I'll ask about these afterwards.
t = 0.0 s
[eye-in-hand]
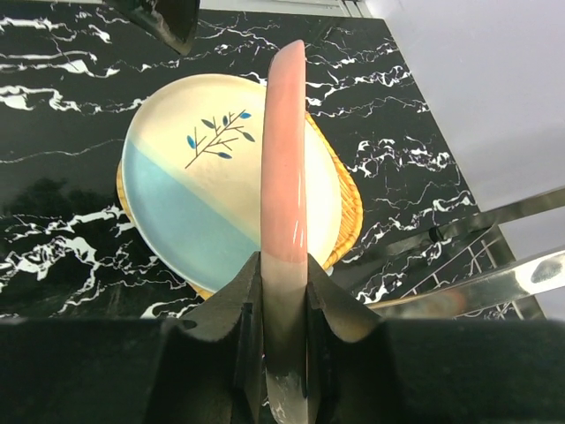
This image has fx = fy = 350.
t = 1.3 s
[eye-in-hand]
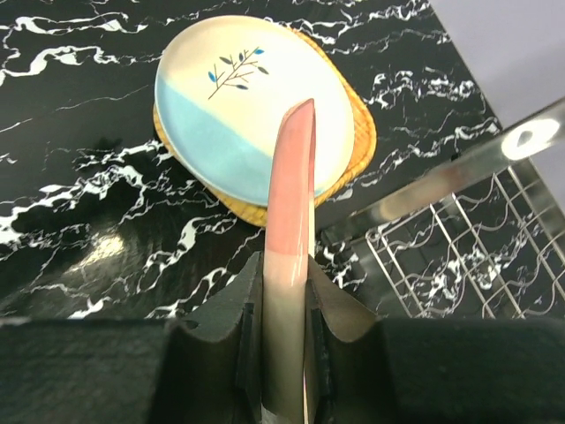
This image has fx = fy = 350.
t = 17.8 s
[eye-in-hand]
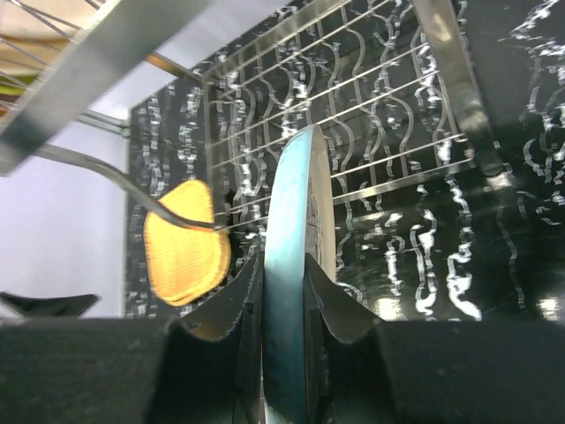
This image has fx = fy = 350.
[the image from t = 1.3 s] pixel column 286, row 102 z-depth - 35.6 centimetres
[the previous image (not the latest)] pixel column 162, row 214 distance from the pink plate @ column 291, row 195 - 24.5 centimetres
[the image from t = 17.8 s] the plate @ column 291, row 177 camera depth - 13.9 centimetres
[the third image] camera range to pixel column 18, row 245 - 72.0 centimetres
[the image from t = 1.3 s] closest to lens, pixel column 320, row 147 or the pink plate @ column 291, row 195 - the pink plate @ column 291, row 195
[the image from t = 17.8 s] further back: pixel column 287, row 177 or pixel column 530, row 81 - pixel column 530, row 81
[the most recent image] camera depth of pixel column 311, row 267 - 12.2 centimetres
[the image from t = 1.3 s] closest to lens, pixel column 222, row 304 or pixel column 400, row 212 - pixel column 222, row 304
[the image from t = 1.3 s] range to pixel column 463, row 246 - 45.7 centimetres
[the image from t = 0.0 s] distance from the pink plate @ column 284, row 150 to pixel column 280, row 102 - 2.0 centimetres
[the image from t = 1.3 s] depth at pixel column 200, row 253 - 33.7 centimetres
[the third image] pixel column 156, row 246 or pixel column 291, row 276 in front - pixel column 291, row 276
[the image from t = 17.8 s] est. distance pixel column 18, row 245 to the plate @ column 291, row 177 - 81.4 centimetres
